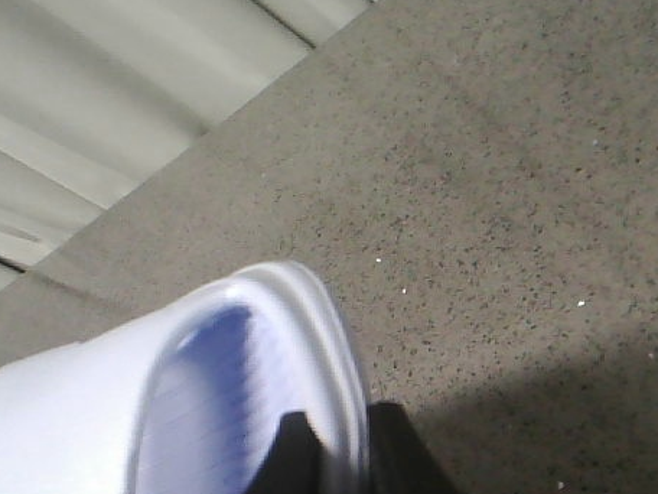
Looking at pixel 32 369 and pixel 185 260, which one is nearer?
pixel 32 369

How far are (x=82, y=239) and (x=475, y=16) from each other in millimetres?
613

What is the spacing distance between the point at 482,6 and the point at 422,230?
0.578ft

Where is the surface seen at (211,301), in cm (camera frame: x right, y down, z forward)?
(-2.4, 1.1, 14.4)

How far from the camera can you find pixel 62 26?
2.291 ft

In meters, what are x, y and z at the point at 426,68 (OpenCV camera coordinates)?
(0.071, -0.130, 0.518)

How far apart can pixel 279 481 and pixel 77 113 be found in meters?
0.732

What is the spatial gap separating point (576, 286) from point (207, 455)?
24.1cm

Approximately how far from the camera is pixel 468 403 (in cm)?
35.4

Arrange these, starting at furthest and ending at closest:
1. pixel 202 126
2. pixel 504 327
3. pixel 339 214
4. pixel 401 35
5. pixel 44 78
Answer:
pixel 202 126 → pixel 44 78 → pixel 401 35 → pixel 339 214 → pixel 504 327

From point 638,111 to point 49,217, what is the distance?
2.470 ft

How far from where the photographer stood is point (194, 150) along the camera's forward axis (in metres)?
0.779

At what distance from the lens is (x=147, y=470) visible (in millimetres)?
148

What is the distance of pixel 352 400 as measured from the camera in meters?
0.110

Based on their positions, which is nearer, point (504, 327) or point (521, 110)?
point (504, 327)

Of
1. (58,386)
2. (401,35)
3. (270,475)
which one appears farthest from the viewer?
(401,35)

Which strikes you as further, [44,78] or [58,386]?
[44,78]

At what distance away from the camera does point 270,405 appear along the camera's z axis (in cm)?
14.4

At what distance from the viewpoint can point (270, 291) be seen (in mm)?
133

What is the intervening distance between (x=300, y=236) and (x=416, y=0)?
21.1cm

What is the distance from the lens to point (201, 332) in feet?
0.492

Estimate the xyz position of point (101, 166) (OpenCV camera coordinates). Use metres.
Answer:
(-0.259, -0.091, 0.818)

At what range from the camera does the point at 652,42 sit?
373mm
